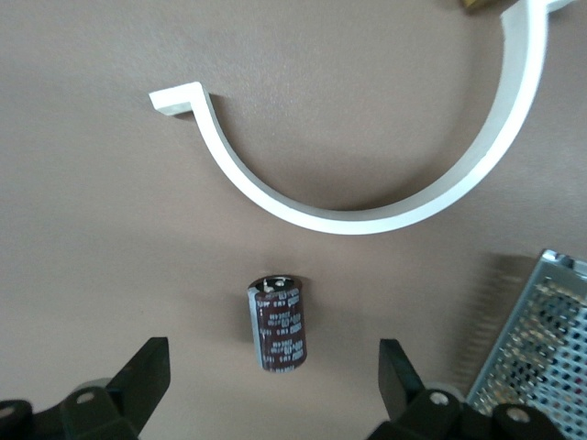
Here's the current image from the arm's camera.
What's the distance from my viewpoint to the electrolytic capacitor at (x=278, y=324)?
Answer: Its depth is about 18.8 centimetres.
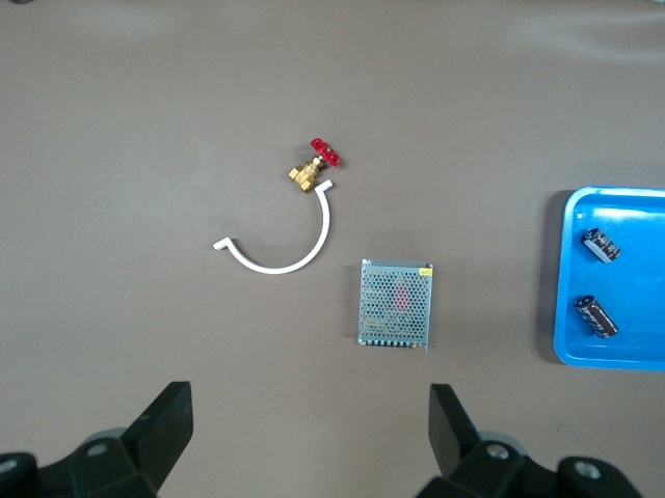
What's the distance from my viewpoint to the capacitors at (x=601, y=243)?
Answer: Its depth is about 57.0 centimetres.
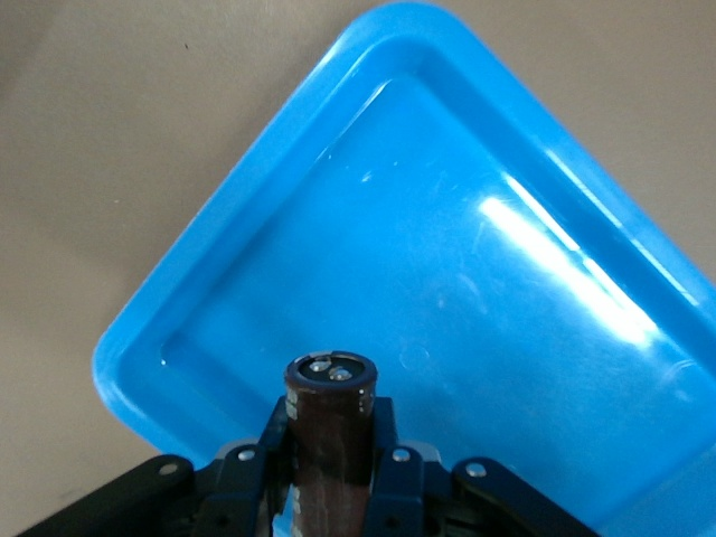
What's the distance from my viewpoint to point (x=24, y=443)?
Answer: Its depth is about 28.4 centimetres.
